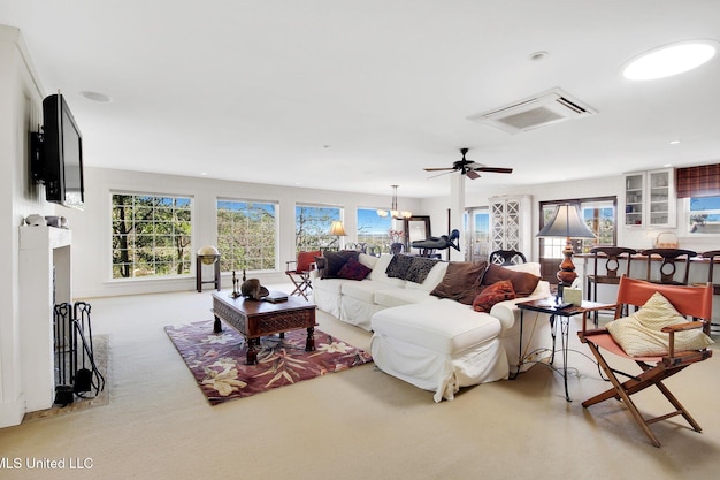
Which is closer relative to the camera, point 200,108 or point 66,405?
point 66,405

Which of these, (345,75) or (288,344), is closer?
(345,75)

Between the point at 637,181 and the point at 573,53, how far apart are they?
5629 mm

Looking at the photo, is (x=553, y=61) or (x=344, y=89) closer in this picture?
(x=553, y=61)

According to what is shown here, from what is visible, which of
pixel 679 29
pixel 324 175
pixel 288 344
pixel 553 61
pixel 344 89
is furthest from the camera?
pixel 324 175

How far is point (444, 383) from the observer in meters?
2.42

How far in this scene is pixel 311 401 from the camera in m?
2.45

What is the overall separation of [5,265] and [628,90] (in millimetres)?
4674

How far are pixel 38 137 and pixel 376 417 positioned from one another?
3102mm

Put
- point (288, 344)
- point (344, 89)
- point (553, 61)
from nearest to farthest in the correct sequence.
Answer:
point (553, 61) < point (344, 89) < point (288, 344)

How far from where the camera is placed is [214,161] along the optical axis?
5622 mm

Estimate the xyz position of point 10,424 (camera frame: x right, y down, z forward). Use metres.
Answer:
(-2.14, 1.13, 2.09)

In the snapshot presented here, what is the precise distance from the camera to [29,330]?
7.19 ft

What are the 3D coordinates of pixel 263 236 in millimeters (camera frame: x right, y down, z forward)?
(-2294, -82, 8147)

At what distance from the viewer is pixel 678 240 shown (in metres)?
6.06

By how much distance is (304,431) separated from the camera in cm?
207

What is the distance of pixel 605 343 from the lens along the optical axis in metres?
2.27

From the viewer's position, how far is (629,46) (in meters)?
2.20

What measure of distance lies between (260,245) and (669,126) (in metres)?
7.36

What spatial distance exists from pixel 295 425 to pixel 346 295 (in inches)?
99.9

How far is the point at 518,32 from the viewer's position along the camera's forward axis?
6.76 feet

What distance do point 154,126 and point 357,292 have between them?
307 cm

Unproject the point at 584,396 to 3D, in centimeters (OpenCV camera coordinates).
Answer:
(164, 114, 250)
